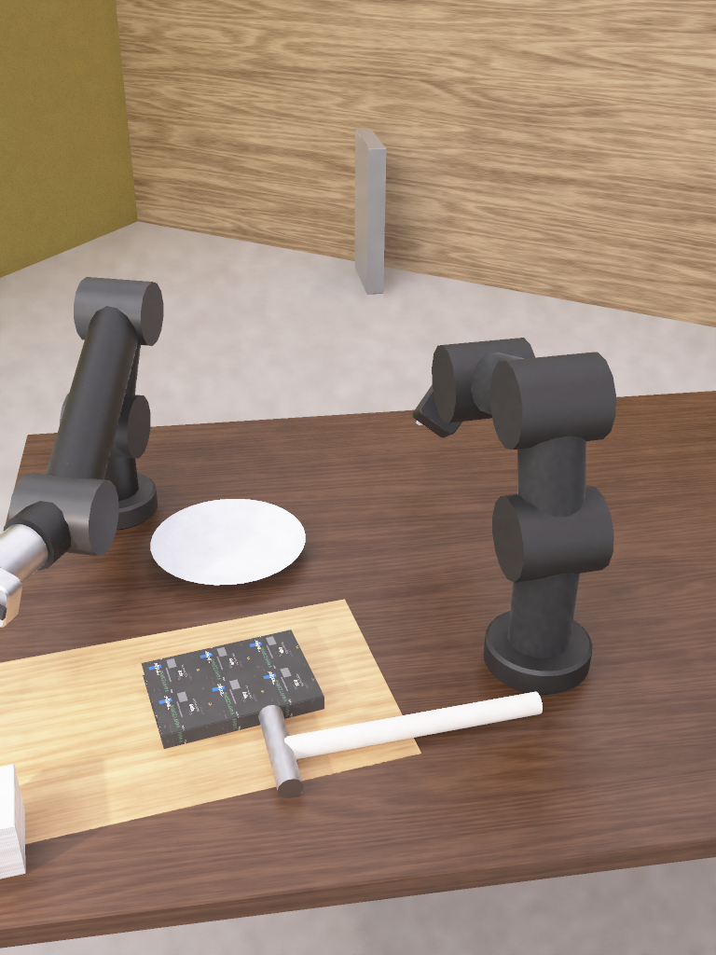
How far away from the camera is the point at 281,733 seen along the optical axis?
110.5 centimetres

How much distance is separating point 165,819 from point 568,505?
522mm

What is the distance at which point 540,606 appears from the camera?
1165 mm

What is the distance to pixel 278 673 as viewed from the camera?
119.7 cm

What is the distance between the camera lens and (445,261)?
439.0 centimetres

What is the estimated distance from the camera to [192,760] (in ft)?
3.63

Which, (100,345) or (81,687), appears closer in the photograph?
(81,687)

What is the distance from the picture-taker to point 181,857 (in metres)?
1.00

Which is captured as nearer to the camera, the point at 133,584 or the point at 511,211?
the point at 133,584

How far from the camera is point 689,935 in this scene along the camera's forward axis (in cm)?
172.2

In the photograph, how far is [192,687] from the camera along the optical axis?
1.18m

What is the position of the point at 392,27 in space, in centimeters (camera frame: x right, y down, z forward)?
(13.1, -173.6, 404.8)

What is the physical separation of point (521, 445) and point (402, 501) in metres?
0.48

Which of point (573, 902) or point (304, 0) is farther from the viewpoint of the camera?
point (304, 0)

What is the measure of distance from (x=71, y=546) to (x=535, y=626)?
537mm

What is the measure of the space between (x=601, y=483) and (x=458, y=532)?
0.27 metres

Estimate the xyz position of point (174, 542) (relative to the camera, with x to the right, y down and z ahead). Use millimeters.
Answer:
(-252, 89, 1443)

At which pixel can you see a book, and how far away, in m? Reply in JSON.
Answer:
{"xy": [229, 687], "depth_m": 1.176}
